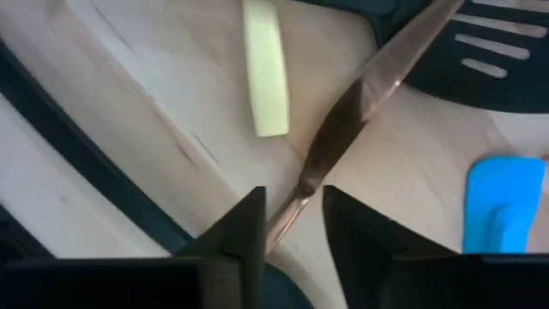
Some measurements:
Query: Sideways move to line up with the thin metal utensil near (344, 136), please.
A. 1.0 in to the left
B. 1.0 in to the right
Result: B
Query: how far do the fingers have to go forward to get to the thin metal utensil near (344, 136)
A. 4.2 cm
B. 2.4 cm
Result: A
